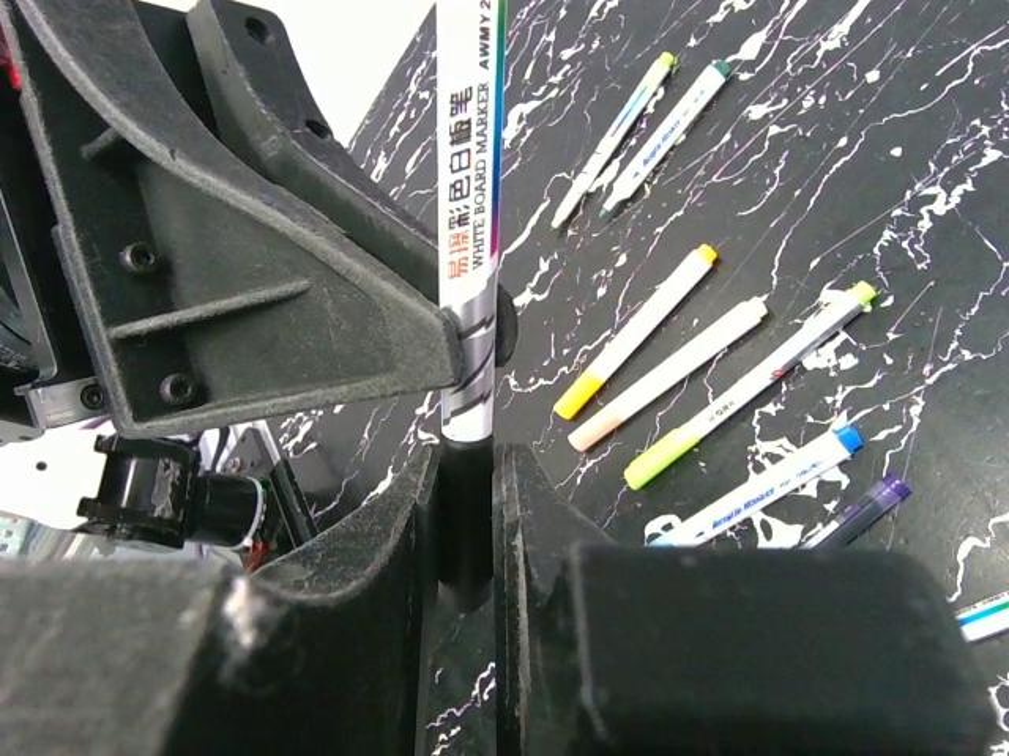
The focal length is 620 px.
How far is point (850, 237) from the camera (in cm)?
28.6
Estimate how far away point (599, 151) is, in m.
0.40
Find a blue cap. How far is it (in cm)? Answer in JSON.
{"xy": [845, 433], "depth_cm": 25.2}
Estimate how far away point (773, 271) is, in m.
0.31
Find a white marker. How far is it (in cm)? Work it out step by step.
Position in the image: (748, 314)
Edge pixels: (572, 446), (761, 304)
Apparent size = √((761 - 572)² + (446 - 304)²) = 236 px
Actual size ≈ 12.1 cm
Distance = focal length · actual size / apparent size = 620 · 12.1 / 236 = 31.8 cm
